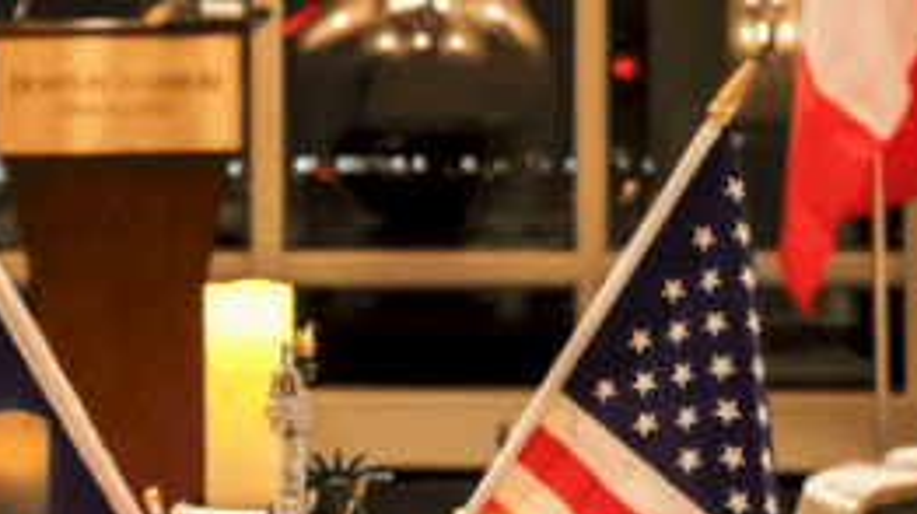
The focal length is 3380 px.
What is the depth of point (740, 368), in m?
2.13
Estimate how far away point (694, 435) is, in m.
2.13
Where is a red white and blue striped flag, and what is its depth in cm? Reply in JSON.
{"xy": [638, 498], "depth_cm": 212.2}
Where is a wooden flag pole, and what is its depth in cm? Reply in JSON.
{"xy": [47, 379], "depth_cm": 210.7}
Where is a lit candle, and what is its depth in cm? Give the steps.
Position in the image: (243, 389)
Opposite edges: (236, 508), (250, 281)
Size in the image = √((250 − 236)² + (508 − 281)²) = 227 px
Physical size ≈ 15.7 cm
Depth = focal length × physical size ÷ size in the image = 3380 × 15.7 ÷ 227 = 233.8 cm
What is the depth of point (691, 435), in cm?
212.9
